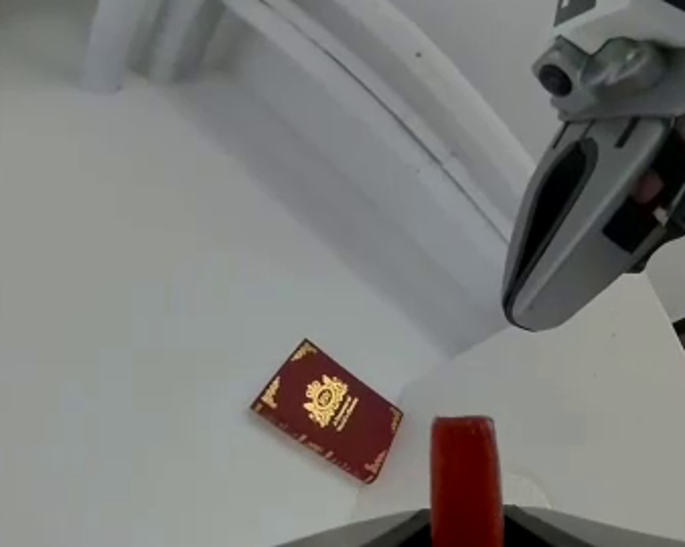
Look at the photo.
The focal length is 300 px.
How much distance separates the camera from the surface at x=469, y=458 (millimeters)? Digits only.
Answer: 71
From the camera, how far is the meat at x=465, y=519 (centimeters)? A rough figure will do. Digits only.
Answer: 6
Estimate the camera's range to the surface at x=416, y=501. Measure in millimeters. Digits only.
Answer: 361
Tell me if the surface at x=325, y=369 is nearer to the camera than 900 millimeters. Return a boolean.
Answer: True
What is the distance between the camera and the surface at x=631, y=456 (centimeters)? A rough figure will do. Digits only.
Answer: 15
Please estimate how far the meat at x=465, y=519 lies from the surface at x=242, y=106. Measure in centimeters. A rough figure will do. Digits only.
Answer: 128
